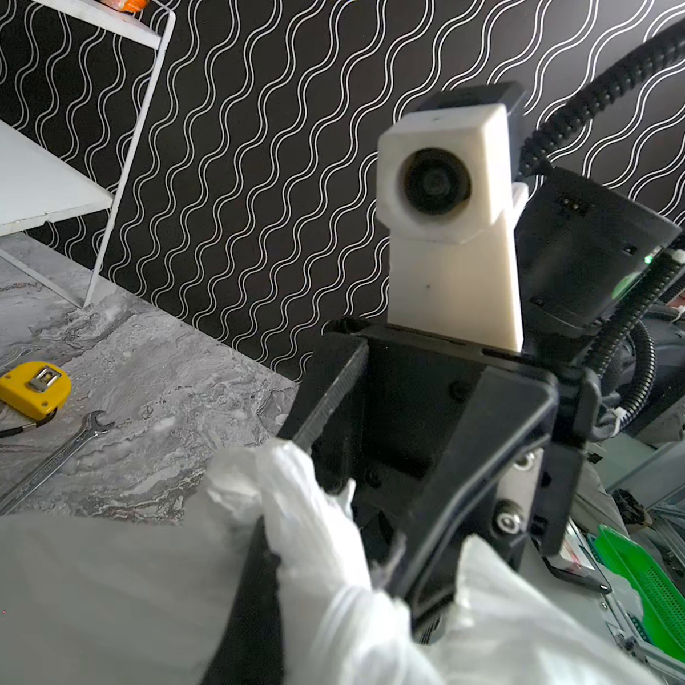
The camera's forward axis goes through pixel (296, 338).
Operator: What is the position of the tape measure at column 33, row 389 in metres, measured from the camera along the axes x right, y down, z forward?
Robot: (-0.257, 0.065, 0.387)
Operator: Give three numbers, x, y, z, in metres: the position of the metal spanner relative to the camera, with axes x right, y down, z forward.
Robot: (-0.209, 0.110, 0.413)
